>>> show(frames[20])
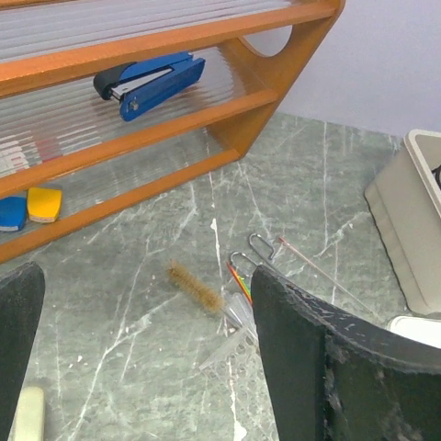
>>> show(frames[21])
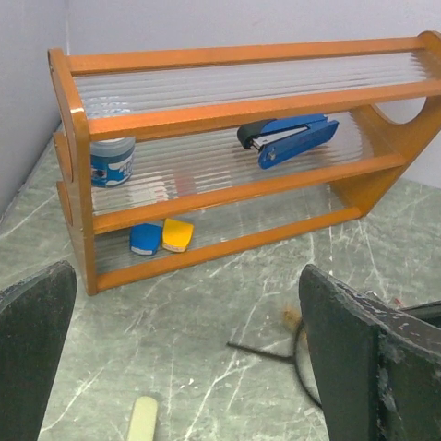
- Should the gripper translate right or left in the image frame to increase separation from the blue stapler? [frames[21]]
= left
